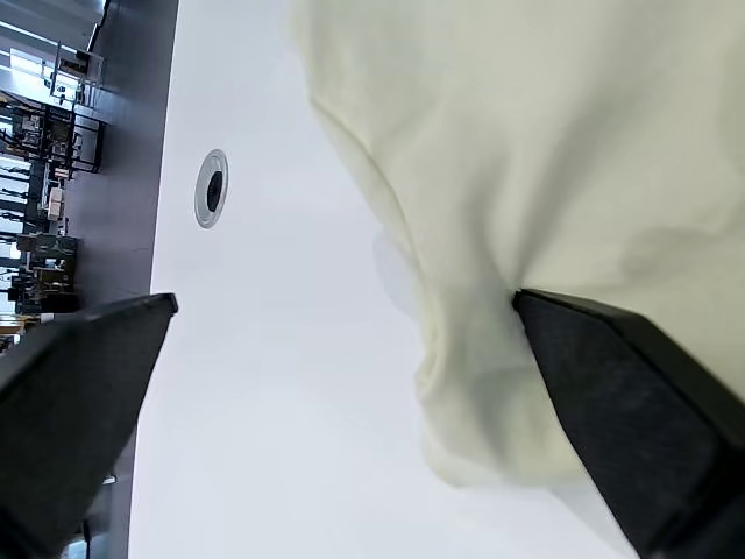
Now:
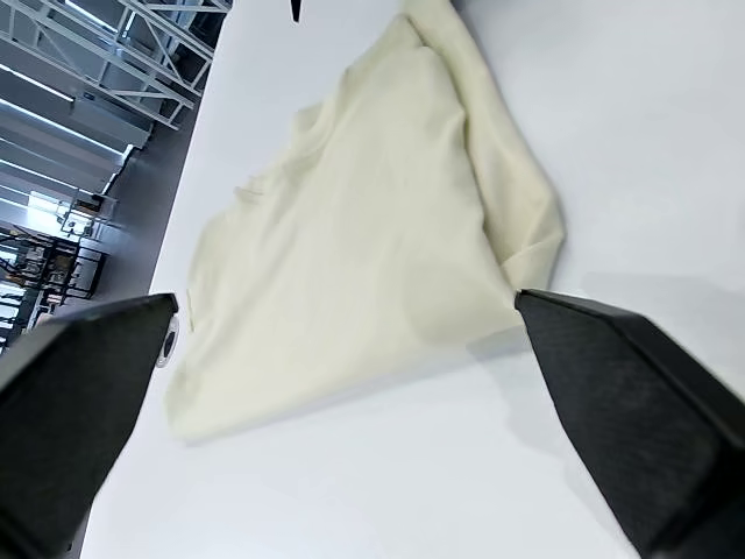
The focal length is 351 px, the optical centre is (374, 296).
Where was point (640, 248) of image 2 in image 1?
out of view
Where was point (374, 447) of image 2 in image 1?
out of view
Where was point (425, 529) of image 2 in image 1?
out of view
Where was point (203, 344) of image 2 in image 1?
[272, 204]
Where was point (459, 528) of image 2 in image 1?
out of view
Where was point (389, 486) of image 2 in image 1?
out of view
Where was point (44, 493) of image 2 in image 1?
on the gripper
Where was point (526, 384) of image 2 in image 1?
out of view
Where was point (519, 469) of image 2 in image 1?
out of view
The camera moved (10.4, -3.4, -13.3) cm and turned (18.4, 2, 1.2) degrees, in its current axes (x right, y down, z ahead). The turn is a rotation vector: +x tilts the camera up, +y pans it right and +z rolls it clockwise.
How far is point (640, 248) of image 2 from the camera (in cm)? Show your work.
Match in image 1: out of view, so can't triangulate
Depth by eye ≈ 11.7 cm
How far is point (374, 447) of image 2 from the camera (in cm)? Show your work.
Match in image 1: out of view, so can't triangulate
Depth by eye ≈ 17.5 cm
